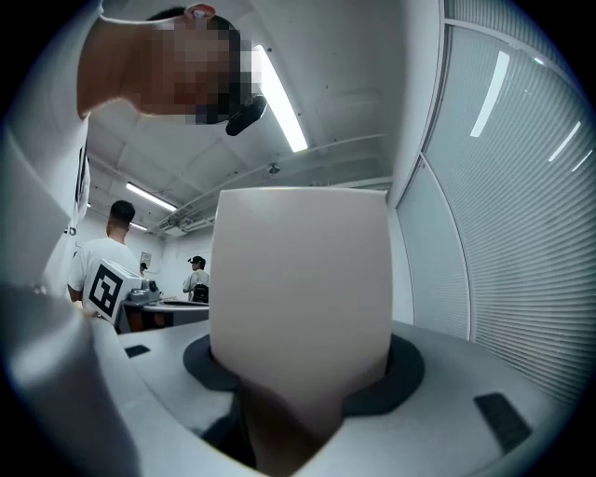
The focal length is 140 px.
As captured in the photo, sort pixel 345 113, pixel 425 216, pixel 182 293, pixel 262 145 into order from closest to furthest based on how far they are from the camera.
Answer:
pixel 425 216
pixel 345 113
pixel 262 145
pixel 182 293

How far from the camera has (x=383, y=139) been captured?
1.830 m

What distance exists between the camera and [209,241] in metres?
3.647

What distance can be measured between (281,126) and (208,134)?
6.132ft

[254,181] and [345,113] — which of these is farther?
[254,181]

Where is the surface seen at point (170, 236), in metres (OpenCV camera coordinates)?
(-5.247, -0.135, 4.545)

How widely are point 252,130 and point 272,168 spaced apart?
1.081 meters

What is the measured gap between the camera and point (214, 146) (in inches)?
91.07

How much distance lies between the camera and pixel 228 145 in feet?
7.557

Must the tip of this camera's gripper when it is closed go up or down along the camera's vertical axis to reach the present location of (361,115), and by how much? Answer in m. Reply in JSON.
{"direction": "up", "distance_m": 2.099}

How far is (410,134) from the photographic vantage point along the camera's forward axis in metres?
1.061

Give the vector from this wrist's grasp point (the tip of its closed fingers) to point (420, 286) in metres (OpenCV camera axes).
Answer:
(1.492, 0.525, 1.255)

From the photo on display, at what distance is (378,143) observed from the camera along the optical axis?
209.4 centimetres

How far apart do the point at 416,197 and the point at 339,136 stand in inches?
70.94

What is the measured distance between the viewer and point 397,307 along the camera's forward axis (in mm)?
1698

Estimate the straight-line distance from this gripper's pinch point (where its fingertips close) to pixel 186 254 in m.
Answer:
5.292

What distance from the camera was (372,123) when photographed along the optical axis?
183.5 centimetres

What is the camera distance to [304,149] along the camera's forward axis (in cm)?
164.3

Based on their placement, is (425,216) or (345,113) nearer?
(425,216)

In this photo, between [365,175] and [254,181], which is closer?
[365,175]

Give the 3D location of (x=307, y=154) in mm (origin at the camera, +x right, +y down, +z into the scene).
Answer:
(160, -1660, 2484)

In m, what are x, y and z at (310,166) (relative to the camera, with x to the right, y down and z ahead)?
(0.211, -1.402, 2.506)

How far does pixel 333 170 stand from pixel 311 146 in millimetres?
676

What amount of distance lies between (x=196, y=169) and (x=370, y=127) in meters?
3.774

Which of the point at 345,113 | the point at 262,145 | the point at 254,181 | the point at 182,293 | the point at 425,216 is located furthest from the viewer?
the point at 182,293

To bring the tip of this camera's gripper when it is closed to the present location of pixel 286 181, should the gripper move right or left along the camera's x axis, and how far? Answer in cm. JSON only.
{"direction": "left", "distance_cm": 28.1}

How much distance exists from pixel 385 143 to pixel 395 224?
1354 mm
